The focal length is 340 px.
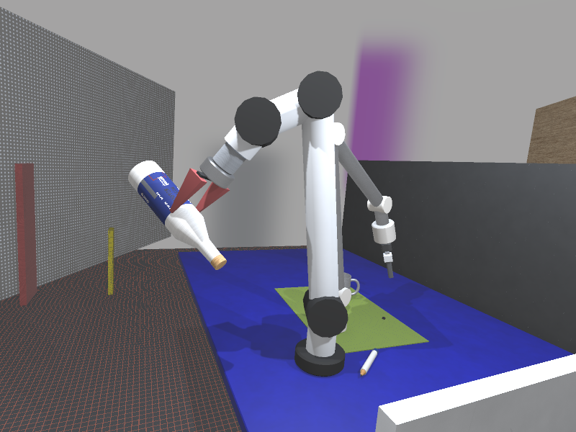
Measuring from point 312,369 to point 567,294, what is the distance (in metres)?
0.806

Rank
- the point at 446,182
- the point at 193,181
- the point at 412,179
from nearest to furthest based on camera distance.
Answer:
the point at 193,181
the point at 446,182
the point at 412,179

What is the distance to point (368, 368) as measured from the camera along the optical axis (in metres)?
0.799

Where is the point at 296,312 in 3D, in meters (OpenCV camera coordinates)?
(0.027, 0.315, 1.099)

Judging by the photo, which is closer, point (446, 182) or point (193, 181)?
point (193, 181)

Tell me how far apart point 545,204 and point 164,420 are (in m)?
1.982

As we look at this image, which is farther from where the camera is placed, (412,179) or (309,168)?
(412,179)

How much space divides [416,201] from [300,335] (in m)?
0.899

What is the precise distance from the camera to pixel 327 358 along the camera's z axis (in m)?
0.776

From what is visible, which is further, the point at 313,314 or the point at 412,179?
the point at 412,179

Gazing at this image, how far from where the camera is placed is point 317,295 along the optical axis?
76.5 cm

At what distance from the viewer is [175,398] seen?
6.405 feet

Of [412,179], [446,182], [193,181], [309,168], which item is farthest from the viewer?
[412,179]

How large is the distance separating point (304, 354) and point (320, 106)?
0.558m

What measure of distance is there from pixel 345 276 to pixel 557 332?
2.148ft

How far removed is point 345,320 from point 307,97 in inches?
19.33

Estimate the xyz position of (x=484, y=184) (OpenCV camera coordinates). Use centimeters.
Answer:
(72.1, -11.5, 122.8)

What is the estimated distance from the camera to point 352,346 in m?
0.909

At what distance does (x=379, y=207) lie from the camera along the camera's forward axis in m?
1.079

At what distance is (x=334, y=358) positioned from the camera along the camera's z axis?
77.9 cm

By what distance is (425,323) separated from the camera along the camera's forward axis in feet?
3.592

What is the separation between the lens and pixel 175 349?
2.455 m

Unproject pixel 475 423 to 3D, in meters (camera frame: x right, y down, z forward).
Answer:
(0.155, 0.171, 0.277)
